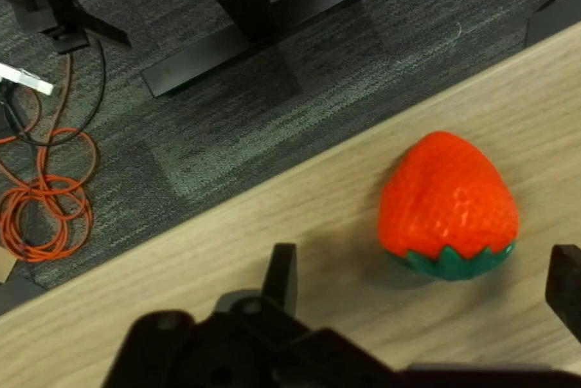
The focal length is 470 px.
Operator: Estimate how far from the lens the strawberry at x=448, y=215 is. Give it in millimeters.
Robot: 147 millimeters
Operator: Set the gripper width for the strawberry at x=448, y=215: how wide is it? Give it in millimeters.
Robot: 47 millimeters
